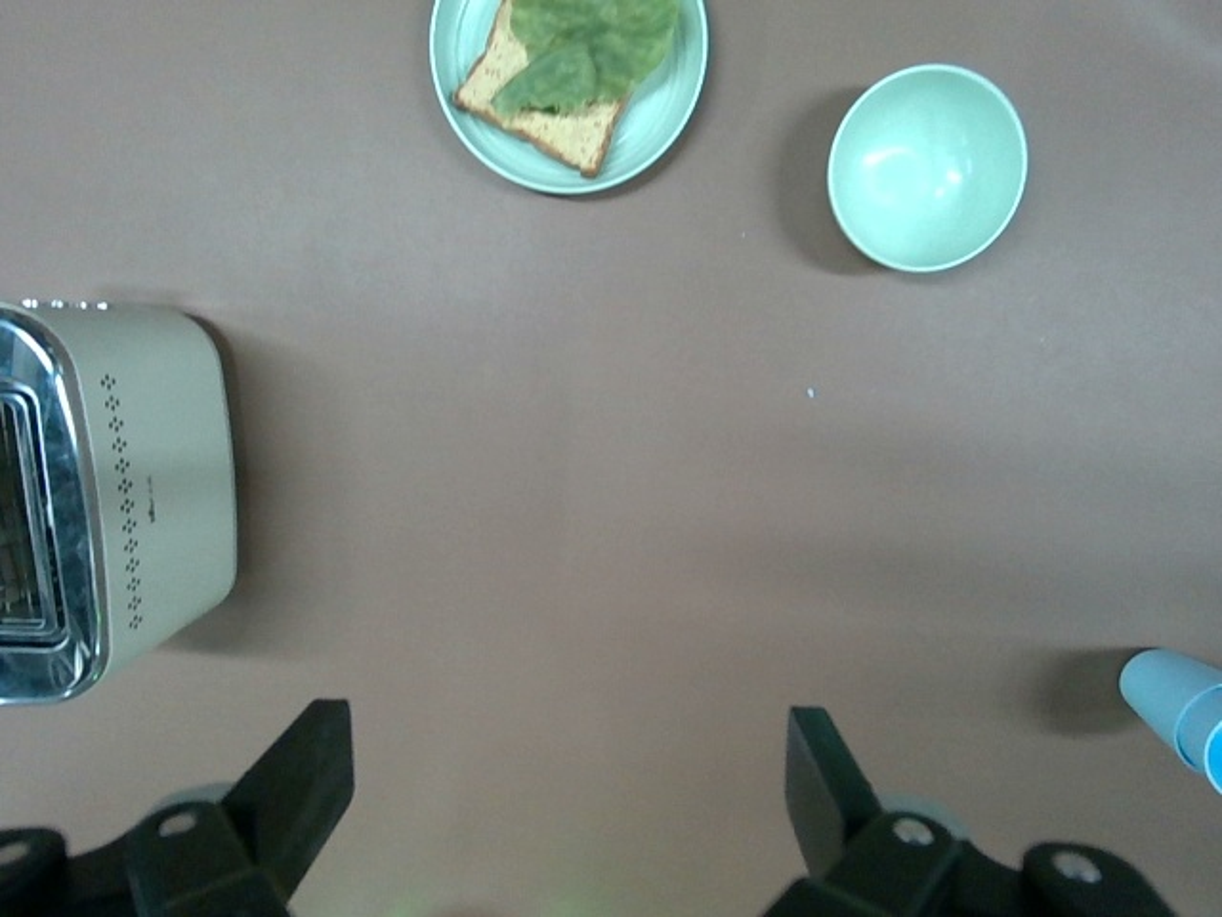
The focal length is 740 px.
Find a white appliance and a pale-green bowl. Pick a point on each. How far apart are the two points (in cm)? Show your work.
White appliance: pixel (117, 453), depth: about 46.1 cm
Pale-green bowl: pixel (927, 163), depth: about 53.6 cm
Offset in the image plane: about 58.1 cm
Depth offset = 53.6 - 46.1 = 7.5 cm
Straight-line distance = sqrt(offset in the image plane^2 + depth offset^2) = sqrt(58.1^2 + 7.5^2) = 58.6 cm
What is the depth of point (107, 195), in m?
0.574
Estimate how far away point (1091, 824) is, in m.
0.644
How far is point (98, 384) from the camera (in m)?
0.449
